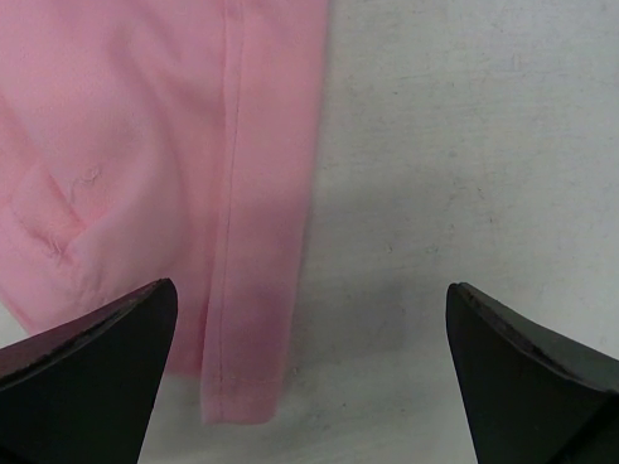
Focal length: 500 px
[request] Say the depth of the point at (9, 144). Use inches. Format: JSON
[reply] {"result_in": 6.8}
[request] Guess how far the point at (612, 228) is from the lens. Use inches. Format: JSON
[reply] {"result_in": 8.4}
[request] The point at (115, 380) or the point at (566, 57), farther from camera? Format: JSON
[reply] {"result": "point at (566, 57)"}
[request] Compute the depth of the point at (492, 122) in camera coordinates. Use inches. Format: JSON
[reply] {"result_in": 7.9}
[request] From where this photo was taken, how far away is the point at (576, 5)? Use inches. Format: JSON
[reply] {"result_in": 8.0}
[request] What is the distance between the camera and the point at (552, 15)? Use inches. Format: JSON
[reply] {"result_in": 8.0}
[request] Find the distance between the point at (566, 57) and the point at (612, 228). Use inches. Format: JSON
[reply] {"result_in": 3.1}
